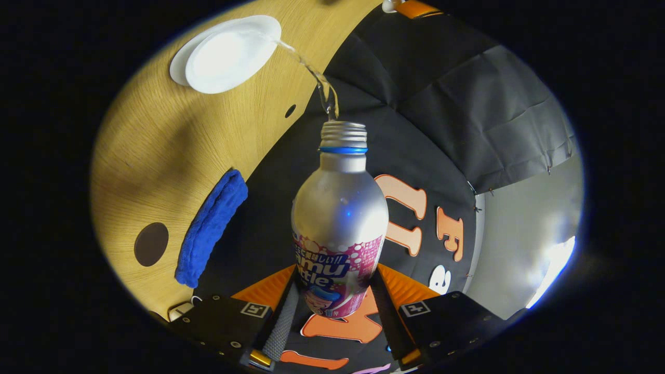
### How far is the point at (314, 284) from me, looking through this camera in centimetres? Round it.
Roughly 10 cm from the viewpoint.

### What is the distance between the camera and the point at (304, 128) in centimetres? Round it.
Estimated at 51 cm.

### What distance is the point at (340, 167) from the camera at in centimetres? Round it.
The point at (340, 167) sits about 9 cm away.

